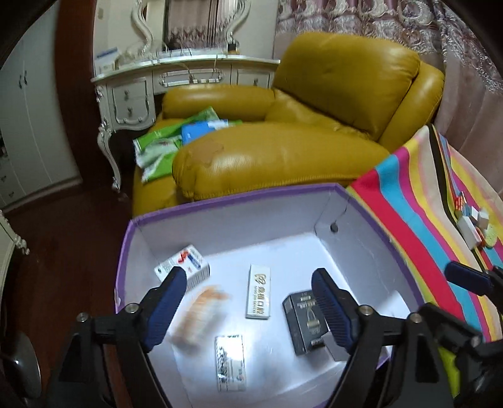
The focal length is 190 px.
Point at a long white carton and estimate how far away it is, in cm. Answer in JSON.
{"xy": [259, 292], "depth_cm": 25.5}
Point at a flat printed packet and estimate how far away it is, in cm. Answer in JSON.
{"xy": [230, 362], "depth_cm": 17.9}
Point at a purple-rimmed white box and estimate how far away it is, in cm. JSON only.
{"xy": [317, 217], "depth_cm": 32.9}
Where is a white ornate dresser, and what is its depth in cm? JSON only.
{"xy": [151, 88], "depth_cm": 79.2}
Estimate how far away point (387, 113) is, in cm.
40.0
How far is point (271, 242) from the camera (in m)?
0.336
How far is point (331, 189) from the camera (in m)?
0.280
